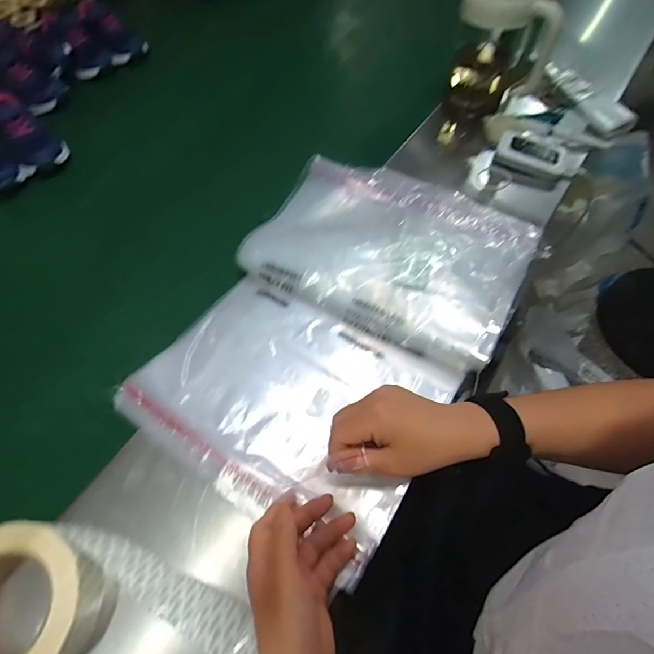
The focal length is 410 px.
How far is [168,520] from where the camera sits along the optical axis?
368 mm

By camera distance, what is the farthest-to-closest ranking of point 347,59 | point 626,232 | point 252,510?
point 347,59, point 626,232, point 252,510

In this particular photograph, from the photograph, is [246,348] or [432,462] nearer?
[432,462]

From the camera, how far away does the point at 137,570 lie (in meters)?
0.332

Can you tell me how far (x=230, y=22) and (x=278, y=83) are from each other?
153mm

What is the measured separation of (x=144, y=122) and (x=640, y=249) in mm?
1494

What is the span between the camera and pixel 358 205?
52.6 centimetres

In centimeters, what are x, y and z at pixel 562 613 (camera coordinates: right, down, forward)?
(13.0, 15.8, 22.4)

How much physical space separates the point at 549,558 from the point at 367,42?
3.326 ft

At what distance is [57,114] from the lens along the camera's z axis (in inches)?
29.54

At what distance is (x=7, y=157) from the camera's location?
0.620 meters

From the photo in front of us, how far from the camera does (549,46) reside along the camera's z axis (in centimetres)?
58.8

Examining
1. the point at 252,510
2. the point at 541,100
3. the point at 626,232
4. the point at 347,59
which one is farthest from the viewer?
the point at 347,59

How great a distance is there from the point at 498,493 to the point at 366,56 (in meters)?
0.929

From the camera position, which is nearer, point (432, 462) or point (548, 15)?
point (432, 462)

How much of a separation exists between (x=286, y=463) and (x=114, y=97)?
30.11 inches

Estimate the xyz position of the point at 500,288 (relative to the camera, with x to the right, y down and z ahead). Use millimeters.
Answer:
(194, -43, 455)

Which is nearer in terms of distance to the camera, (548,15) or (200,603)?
(200,603)

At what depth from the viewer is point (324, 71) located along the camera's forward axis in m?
1.011

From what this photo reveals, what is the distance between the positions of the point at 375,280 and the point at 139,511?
0.327 meters

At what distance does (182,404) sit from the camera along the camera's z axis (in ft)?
1.374

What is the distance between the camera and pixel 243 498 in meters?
0.372

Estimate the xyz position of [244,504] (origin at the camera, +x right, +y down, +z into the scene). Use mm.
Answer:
(-75, 162, 370)
